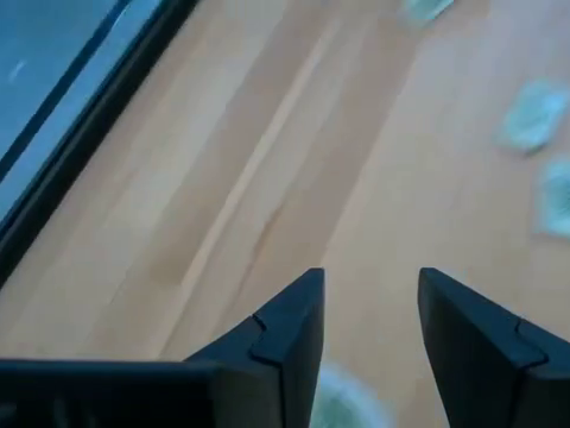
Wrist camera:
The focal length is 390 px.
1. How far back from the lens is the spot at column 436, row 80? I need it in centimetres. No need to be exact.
About 32 cm from the camera.
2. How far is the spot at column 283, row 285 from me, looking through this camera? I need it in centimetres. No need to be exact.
Maybe 29 cm.
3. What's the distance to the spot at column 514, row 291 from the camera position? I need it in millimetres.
It's roughly 244 mm from the lens.
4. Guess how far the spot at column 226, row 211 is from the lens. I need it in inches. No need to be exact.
The spot at column 226, row 211 sits about 13 in away.
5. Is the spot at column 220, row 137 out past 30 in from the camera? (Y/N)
N.
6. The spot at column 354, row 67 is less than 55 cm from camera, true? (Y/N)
Y.
